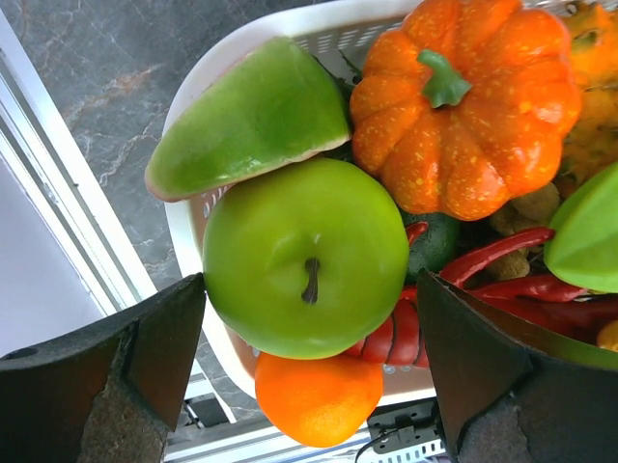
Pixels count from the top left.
depth of the orange fruit at (x=319, y=400): 19.6 cm
the red lobster at (x=589, y=317) side relative to gripper (left/right): right
forward end effector travel left to the orange pumpkin at (x=466, y=103): 2.9 cm
TCP lateral offset to the orange pumpkin at (x=466, y=103): 5.1 cm right
gripper lateral delta to the orange fruit at (x=319, y=400): 0.4 cm right
